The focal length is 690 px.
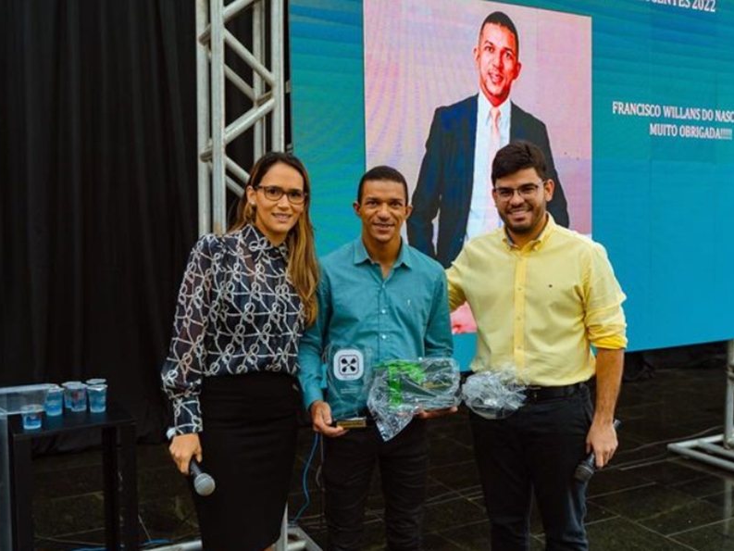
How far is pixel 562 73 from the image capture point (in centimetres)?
366

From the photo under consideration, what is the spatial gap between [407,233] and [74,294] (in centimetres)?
221

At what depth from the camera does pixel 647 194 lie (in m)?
3.91

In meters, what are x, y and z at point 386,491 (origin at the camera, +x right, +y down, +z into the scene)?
(0.06, 0.63, 2.00)

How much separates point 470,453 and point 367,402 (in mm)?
2734

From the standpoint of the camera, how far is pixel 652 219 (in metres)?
3.92

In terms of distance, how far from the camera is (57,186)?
4.18m

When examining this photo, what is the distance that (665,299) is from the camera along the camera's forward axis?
13.0ft

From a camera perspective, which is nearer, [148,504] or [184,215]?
[148,504]

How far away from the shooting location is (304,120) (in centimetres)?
289

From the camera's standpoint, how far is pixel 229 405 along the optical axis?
182 centimetres

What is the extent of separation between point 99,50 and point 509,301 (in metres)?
3.28

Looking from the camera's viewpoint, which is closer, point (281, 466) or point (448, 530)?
point (281, 466)

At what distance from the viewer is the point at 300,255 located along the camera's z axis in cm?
190

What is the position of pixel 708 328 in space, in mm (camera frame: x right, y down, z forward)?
(2061, 318, 4167)

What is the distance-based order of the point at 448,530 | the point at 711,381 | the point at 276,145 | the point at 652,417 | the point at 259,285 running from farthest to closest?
the point at 711,381 → the point at 652,417 → the point at 448,530 → the point at 276,145 → the point at 259,285

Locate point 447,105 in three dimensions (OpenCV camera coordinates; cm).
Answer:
(39, -83, 336)

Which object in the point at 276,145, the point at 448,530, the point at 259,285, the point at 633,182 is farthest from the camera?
the point at 633,182

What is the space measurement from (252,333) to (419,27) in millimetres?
2017

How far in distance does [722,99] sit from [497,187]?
2.89 m

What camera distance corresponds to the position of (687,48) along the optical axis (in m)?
3.98

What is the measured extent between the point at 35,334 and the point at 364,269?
296cm

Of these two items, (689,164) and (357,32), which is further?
(689,164)
